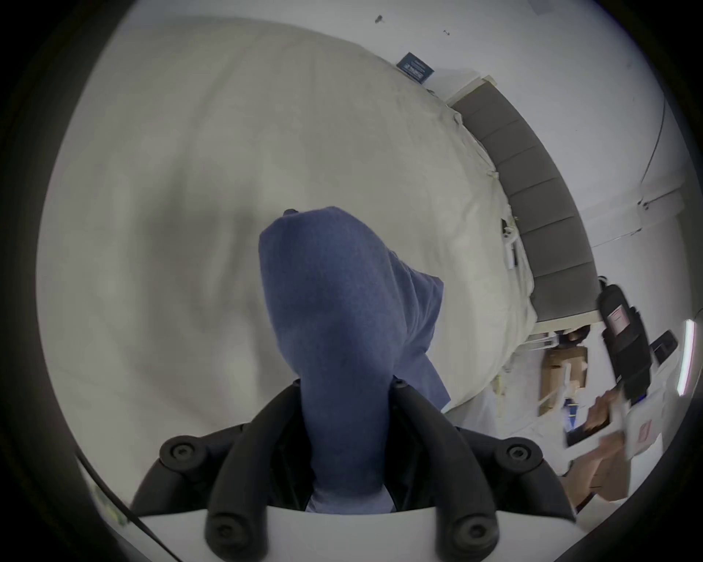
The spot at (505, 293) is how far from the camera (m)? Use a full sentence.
The spot at (505, 293) appears at a camera distance of 0.456 m.
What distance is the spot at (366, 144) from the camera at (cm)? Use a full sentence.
The spot at (366, 144) sits 27.7 cm from the camera.
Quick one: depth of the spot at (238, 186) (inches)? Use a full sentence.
Measured from the camera, the spot at (238, 186) is 6.4 in away.
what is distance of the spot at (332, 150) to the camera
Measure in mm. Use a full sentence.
From where the picture was taken, the spot at (332, 150) is about 236 mm away.
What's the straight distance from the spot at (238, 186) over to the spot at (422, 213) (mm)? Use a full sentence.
distance from the spot at (238, 186) to the spot at (422, 213) is roughly 267 mm
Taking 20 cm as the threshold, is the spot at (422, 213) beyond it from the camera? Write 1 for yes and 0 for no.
1
